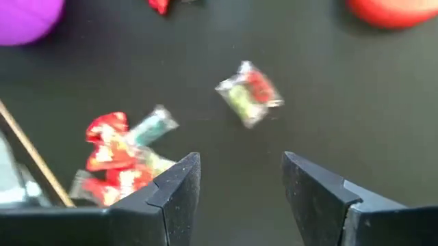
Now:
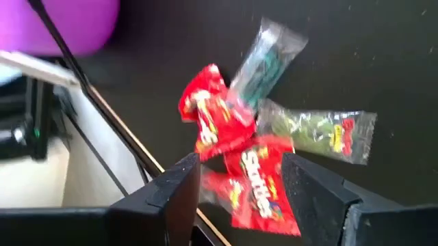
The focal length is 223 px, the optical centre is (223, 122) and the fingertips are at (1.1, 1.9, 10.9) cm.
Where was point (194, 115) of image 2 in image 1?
[95, 139]
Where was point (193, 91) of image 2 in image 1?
[100, 124]
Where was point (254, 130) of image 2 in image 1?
[134, 161]
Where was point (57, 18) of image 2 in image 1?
out of view
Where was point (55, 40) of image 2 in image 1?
out of view
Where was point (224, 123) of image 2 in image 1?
[117, 151]
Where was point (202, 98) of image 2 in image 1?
[106, 131]
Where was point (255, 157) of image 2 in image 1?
[130, 175]
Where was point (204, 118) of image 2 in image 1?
[103, 143]
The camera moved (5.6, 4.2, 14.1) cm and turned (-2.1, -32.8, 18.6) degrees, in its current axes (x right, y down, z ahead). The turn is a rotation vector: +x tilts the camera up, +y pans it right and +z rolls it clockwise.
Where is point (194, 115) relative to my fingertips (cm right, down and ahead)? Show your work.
Match in image 1: (95, 139)
Lens distortion: small
Corrected for the turn = (95, 139) rotated by (2.1, 32.8, -18.6) degrees = (242, 145)
Parallax in x = 242 − 194 = 48 px
Pixels from centre = 242 − 223 = 19 px
Depth = (focal length × move right − pixels from centre × move ahead) ÷ parallax = (223 × 5.6 − 19 × 14.1) ÷ 48 = (1248.8 − 267.9) ÷ 48 = 980.9 ÷ 48 = 20.4 cm
Right of the camera = (x − centre x) × depth ÷ focal length = (194 − 223) × 20.4 ÷ 223 = -2.7 cm
Down from the camera = (y − centre y) × depth ÷ focal length = (115 − 122) × 20.4 ÷ 223 = -0.6 cm
From the fingertips = (right, down, depth) − fingertips = (-2.7, -0.6, 20.4) − (1.1, 1.9, 10.9) = (-3.8, -2.5, 9.5) cm
Between the fingers? no
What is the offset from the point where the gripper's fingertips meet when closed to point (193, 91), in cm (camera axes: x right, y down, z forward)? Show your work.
Match in image 1: (100, 124)
Lens distortion: small
Corrected for the turn = (100, 124) rotated by (2.1, 32.8, -18.6) degrees = (241, 131)
Parallax in x = 241 − 193 = 48 px
Pixels from centre = 241 − 223 = 18 px
Depth = (focal length × move right − pixels from centre × move ahead) ÷ parallax = (223 × 5.6 − 18 × 14.1) ÷ 48 = (1248.8 − 253.8) ÷ 48 = 995 ÷ 48 = 20.7 cm
Right of the camera = (x − centre x) × depth ÷ focal length = (193 − 223) × 20.7 ÷ 223 = -2.8 cm
Down from the camera = (y − centre y) × depth ÷ focal length = (91 − 122) × 20.7 ÷ 223 = -2.9 cm
From the fingertips = (right, down, depth) − fingertips = (-2.8, -2.9, 20.7) − (1.1, 1.9, 10.9) = (-3.9, -4.8, 9.8) cm
Between the fingers? no
